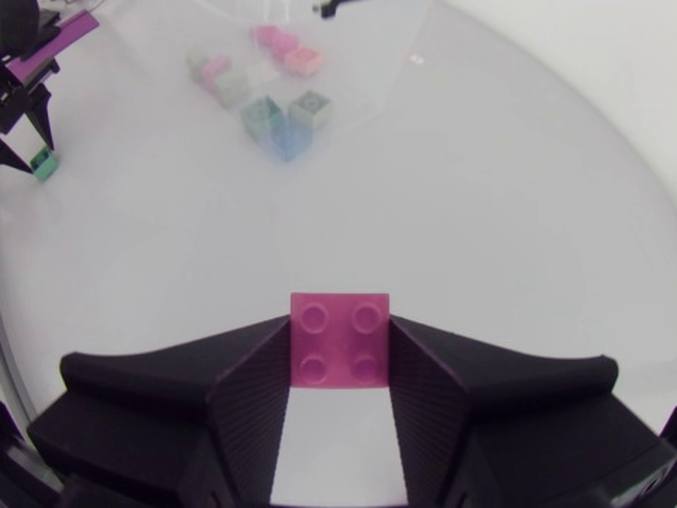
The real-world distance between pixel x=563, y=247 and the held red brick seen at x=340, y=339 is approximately 12 inches.
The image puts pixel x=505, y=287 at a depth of 10 inches.
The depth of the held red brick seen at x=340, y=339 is 4 inches.
